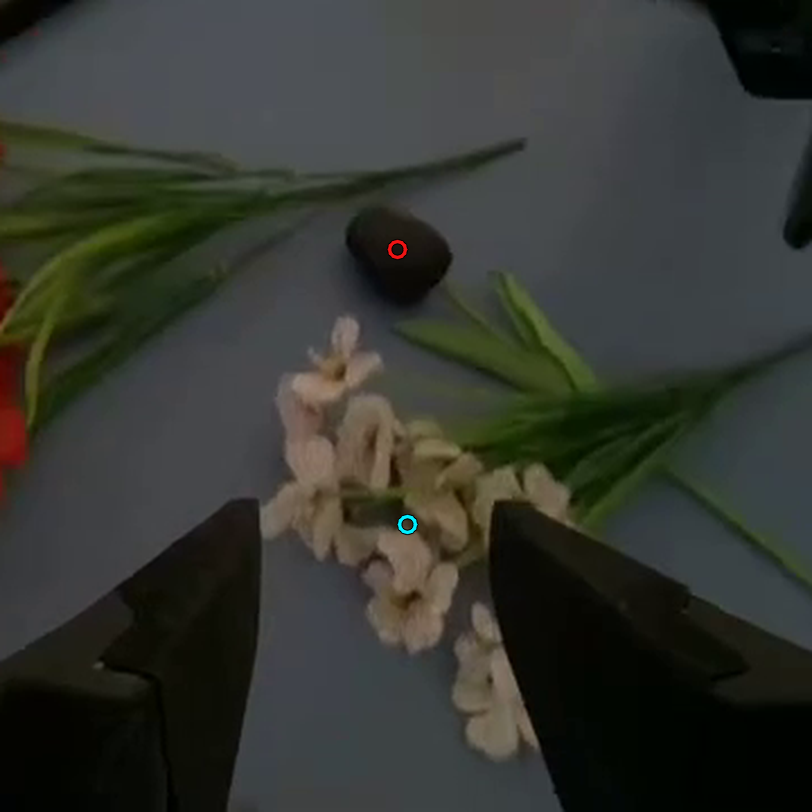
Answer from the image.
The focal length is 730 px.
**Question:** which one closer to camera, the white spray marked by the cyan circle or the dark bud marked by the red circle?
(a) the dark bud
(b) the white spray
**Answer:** (b) the white spray

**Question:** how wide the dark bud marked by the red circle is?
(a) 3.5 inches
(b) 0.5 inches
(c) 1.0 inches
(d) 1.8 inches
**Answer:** (d) 1.8 inches

